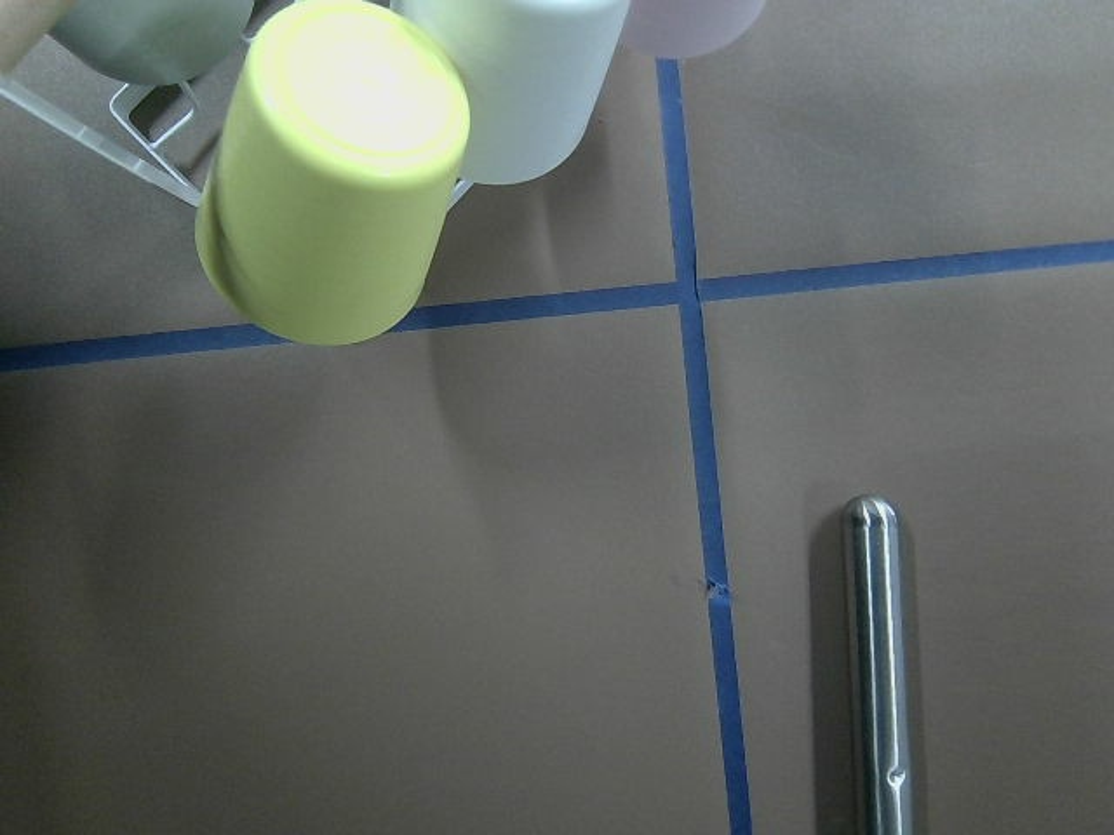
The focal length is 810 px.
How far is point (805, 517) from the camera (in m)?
0.361
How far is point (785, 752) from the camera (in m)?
0.363
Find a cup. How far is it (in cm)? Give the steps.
Pixel: (322, 209)
Edges: (221, 138), (446, 206)
Size in the image = √((446 - 221)² + (206 - 138)²) = 235 px
Real size ≈ 6.1 cm
Depth = focal length × real size / size in the image = 810 × 6.1 / 235 = 21.0 cm
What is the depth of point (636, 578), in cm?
35.9
